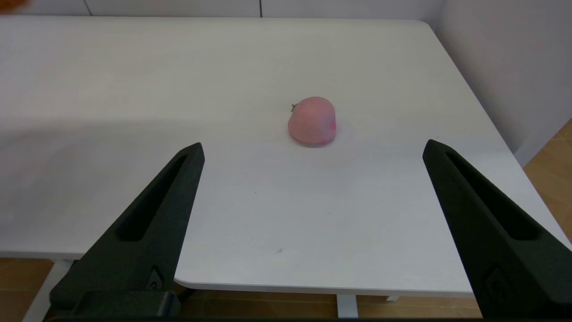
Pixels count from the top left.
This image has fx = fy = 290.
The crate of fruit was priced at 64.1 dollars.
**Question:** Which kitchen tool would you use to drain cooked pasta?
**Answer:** A colander

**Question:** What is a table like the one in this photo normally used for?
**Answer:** It is used for holding things or working on.

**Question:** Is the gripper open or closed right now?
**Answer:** It is open.

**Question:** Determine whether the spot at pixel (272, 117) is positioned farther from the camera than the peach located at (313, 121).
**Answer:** Yes.

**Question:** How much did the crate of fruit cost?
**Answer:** 64.1 dollars

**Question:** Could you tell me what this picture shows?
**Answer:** A robot's wrist or gripper camera looks down at a white table with a small pinkish, rounded, fruit-like object on it, with dark gripper fingers on either side.

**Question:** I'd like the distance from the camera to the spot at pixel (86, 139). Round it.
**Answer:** 38 cm.

